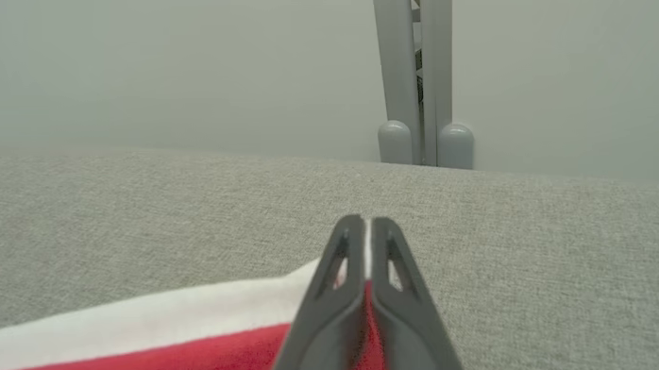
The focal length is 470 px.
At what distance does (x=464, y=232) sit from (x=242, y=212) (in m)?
0.109

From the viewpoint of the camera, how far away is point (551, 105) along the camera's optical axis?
18.68 inches

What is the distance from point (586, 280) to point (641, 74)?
0.356 metres

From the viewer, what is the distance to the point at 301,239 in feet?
0.690

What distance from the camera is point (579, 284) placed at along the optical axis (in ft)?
0.547

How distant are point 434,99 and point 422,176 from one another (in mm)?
296

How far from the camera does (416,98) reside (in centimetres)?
53.0

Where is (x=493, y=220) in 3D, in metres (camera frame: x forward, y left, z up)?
(0.206, -0.074, -0.016)

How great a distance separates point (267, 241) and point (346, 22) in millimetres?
350

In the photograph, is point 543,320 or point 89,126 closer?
point 543,320

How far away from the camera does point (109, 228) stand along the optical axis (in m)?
0.241

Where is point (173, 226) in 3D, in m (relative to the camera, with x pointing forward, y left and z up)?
(0.234, 0.077, -0.020)

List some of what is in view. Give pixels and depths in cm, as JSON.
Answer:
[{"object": "metal post", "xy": [391, 4], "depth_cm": 47.4}]

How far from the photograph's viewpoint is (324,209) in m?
0.230

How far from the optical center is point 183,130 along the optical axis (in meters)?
0.676

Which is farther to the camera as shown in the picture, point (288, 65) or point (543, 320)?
point (288, 65)

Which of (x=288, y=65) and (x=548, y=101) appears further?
(x=288, y=65)

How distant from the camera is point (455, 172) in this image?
0.245 meters
